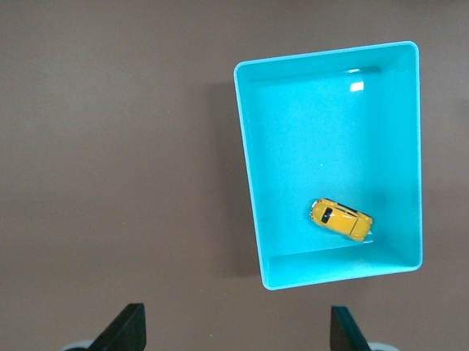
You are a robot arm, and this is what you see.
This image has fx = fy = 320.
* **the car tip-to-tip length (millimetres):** 105
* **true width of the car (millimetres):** 45
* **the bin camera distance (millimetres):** 532
